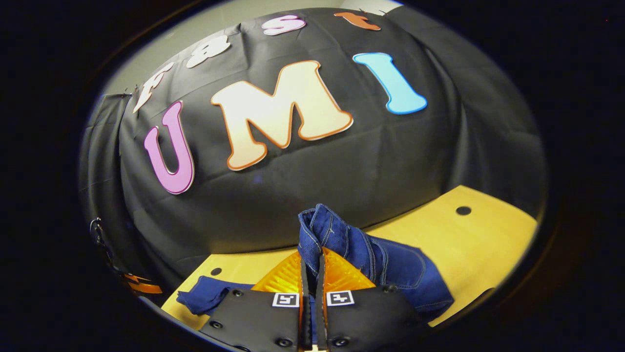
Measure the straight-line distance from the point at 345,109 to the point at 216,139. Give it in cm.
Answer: About 36.0 cm, straight-line.
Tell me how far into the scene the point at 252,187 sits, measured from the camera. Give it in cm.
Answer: Looks like 41.5 cm.
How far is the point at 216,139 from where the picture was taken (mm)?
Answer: The point at 216,139 sits about 359 mm away.
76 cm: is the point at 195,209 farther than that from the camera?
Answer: no
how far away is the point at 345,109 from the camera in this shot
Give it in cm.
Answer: The camera is 35.2 cm from the point at 345,109.
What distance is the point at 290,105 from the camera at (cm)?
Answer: Roughly 34.3 cm from the viewpoint.
